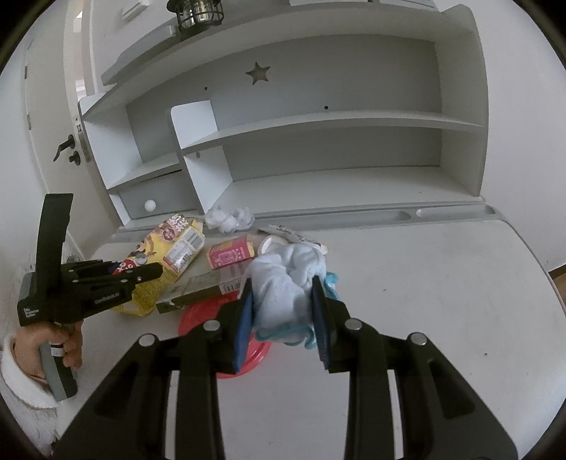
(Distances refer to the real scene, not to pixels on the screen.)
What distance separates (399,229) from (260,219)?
169 millimetres

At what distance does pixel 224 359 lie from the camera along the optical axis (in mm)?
64

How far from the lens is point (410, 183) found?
0.944 feet

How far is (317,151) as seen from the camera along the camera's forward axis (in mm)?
358

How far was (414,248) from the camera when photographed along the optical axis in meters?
0.186

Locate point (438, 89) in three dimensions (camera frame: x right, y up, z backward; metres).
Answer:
(0.274, 0.256, -0.243)

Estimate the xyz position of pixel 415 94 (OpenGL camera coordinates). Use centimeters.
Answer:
(22.7, 24.2, -26.3)

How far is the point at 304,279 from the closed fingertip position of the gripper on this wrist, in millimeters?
20

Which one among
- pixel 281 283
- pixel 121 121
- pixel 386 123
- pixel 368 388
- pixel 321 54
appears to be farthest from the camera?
pixel 121 121

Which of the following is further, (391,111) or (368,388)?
(391,111)

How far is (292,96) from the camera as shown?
0.307m

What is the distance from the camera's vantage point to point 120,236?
1.096ft

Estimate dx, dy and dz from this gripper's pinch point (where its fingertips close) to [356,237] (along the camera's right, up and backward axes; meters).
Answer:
(0.075, 0.033, -0.089)

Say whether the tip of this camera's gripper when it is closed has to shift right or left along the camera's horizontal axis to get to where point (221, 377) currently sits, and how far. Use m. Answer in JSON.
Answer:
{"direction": "left", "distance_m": 0.044}

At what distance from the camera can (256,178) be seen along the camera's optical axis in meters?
0.402

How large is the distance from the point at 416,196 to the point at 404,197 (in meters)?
0.019

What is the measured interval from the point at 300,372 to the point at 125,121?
1.780 ft

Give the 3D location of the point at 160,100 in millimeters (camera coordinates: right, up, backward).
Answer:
(-245, 268, -321)

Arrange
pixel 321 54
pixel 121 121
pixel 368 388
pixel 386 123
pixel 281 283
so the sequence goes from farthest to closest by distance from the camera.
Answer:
pixel 121 121 > pixel 321 54 > pixel 386 123 > pixel 281 283 > pixel 368 388

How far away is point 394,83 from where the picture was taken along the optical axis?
261 mm

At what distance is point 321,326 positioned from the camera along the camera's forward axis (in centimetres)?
8.5

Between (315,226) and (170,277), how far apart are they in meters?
0.171

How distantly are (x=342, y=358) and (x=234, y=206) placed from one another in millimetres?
290

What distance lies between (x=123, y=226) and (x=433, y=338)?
513 mm

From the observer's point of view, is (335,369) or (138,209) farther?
(138,209)

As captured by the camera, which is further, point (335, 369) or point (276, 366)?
point (276, 366)

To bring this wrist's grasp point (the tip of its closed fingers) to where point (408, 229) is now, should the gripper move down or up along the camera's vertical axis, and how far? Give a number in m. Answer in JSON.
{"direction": "up", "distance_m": 0.042}
